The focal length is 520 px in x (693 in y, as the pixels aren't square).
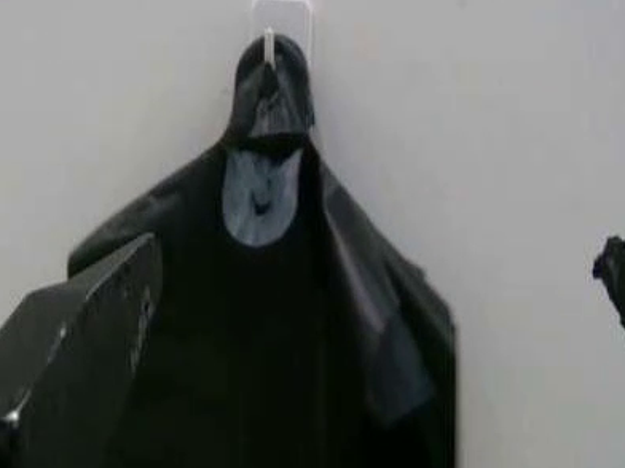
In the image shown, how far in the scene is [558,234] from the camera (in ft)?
1.249

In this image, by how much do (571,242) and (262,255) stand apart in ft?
0.749

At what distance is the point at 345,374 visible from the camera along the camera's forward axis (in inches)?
14.52

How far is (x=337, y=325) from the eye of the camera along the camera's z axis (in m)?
0.366

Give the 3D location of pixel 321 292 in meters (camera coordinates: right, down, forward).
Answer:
(0.006, 0.031, 0.367)

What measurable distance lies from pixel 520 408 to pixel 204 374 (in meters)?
0.243

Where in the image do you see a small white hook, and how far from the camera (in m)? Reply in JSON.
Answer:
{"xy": [281, 16], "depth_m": 0.407}

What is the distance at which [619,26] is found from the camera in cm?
36.5

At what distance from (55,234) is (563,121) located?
42.0 centimetres

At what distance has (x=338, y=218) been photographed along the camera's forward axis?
0.356 metres

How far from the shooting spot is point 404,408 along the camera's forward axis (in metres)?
0.359

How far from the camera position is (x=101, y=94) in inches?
17.28

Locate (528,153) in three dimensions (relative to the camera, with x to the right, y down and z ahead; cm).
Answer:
(16.0, -4.5, 38.1)

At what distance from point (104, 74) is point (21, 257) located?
0.474ft

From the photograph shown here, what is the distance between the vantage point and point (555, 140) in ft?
1.238
